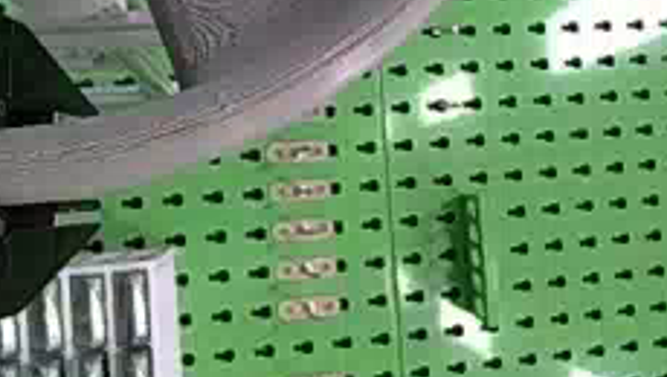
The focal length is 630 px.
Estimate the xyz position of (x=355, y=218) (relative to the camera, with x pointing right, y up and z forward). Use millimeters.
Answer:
(29, -39, 815)

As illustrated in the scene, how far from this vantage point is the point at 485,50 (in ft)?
2.743

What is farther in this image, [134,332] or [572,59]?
[572,59]

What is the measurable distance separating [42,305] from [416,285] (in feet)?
1.450

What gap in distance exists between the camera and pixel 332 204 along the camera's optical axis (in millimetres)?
812

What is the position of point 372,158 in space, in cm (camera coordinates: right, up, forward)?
(5.2, 4.0, 81.8)

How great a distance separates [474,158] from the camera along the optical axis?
0.834m

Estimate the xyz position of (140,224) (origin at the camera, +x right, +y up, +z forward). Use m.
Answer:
(-0.238, -0.044, 0.784)

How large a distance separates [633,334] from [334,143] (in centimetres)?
49.1

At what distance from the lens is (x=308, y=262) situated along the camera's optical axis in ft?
2.638

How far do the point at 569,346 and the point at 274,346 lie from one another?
400 millimetres

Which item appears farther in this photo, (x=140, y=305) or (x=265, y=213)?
(x=265, y=213)

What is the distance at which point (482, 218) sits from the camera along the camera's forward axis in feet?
2.537

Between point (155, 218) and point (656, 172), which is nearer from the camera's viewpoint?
point (155, 218)

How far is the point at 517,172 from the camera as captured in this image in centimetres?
84.5

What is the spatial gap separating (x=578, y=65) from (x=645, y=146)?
148 millimetres

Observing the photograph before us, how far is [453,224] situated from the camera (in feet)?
2.721

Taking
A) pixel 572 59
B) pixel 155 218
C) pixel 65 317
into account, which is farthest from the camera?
pixel 572 59

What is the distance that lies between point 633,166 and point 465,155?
0.245 metres

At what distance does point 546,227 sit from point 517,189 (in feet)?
0.216

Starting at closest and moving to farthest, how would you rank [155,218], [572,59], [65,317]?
1. [65,317]
2. [155,218]
3. [572,59]

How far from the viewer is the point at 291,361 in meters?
0.804

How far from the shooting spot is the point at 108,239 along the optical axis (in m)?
0.779
